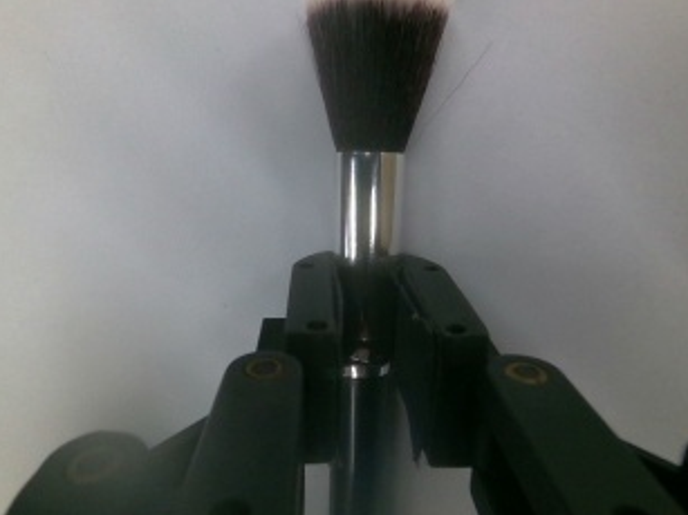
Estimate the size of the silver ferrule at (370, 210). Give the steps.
True size ≈ 1.8 cm
Opposite edges: (370, 153), (370, 260)
Size in pixels = 260 − 153 = 107 px
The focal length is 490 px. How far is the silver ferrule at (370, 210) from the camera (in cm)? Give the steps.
Depth = focal length × true size / size in pixels = 490 × 1.8 / 107 = 8.2 cm
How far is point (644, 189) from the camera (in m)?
0.096
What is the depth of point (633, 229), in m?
0.097
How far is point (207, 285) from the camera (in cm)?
11.6
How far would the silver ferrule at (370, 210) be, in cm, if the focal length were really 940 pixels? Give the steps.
Depth = focal length × true size / size in pixels = 940 × 1.8 / 107 = 15.8 cm
